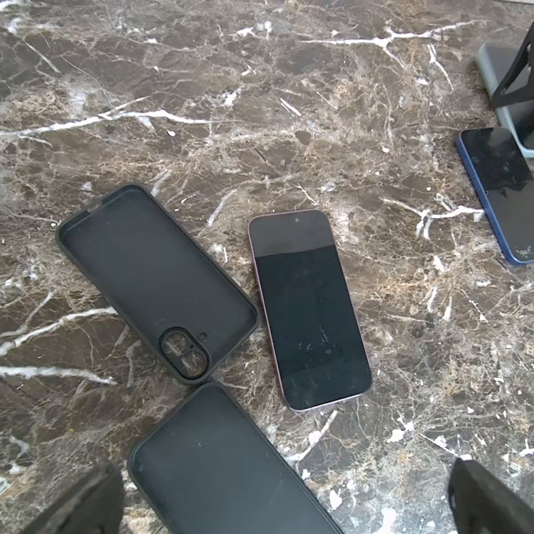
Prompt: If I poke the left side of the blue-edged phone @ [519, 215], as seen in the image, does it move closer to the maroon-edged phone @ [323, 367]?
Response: No.

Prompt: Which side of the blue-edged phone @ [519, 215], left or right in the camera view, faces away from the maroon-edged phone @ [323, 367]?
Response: Right.

